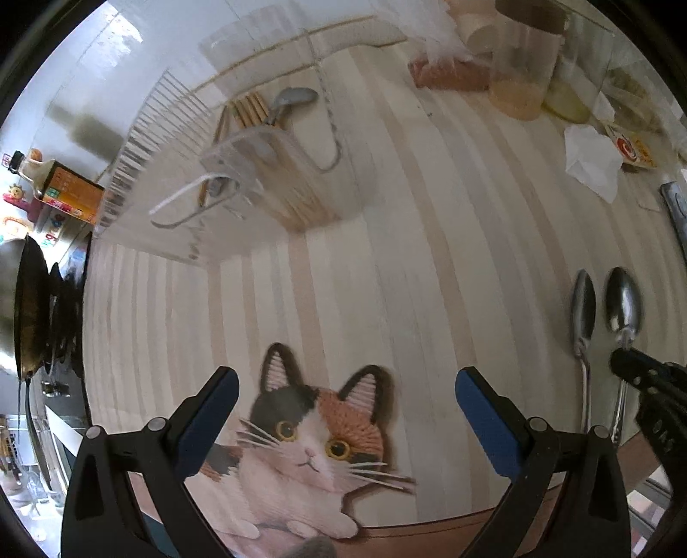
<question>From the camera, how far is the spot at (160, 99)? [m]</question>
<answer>0.220</answer>
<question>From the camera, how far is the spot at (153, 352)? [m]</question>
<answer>0.209</answer>
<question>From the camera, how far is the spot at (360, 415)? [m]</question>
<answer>0.153</answer>
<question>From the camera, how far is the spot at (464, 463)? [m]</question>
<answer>0.128</answer>
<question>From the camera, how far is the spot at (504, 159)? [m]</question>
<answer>0.158</answer>
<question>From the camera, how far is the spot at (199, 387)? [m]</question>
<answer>0.187</answer>
